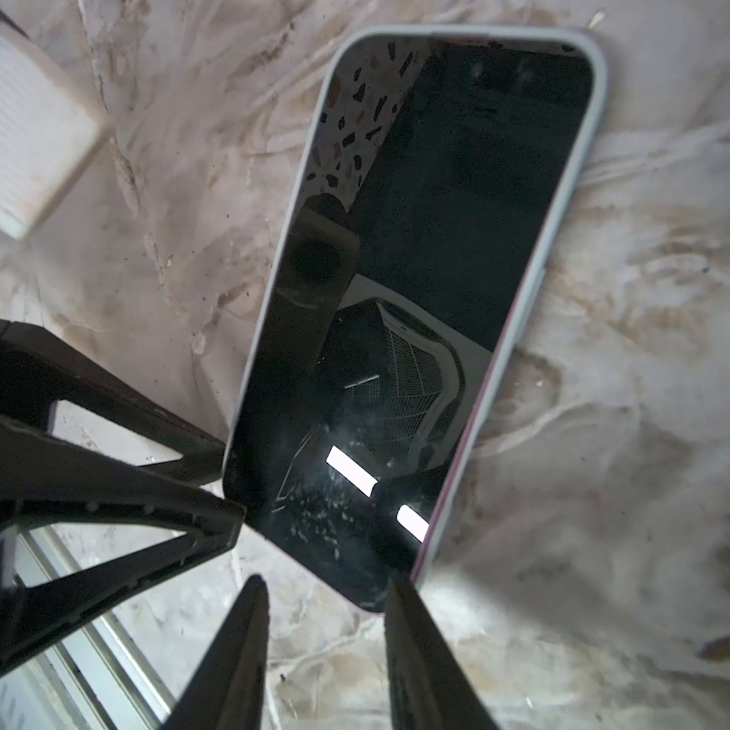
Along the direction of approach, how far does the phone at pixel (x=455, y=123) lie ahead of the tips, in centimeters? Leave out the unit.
6.1
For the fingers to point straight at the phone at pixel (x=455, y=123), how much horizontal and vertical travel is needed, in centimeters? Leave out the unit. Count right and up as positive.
+3.5, +9.2
